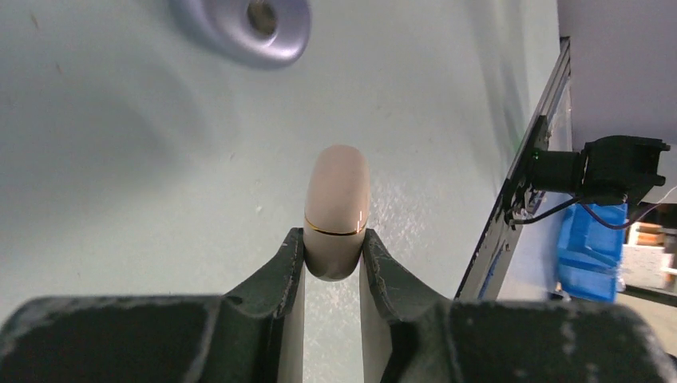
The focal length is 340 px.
The cream-white earbud at x=337, y=199 within 20 mm of the fingers' ends?
no
